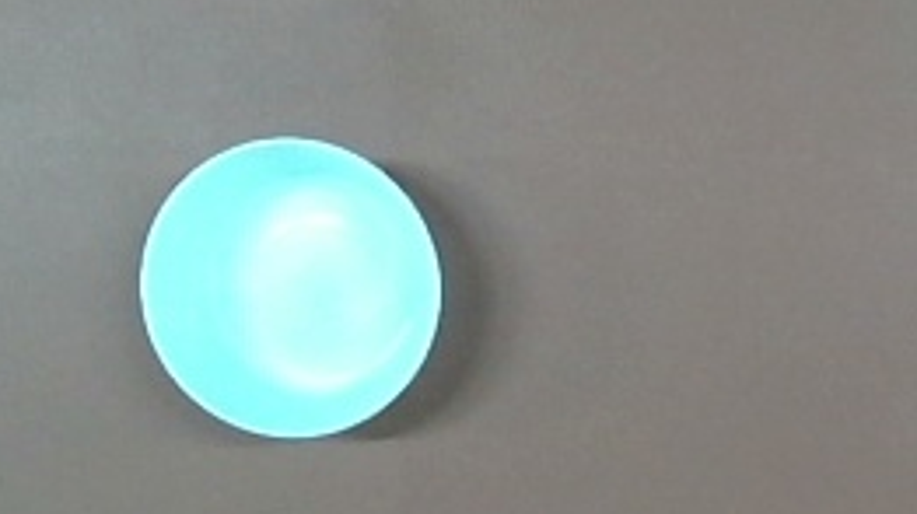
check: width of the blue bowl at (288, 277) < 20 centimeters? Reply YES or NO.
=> YES
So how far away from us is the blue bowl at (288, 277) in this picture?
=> 581 millimeters
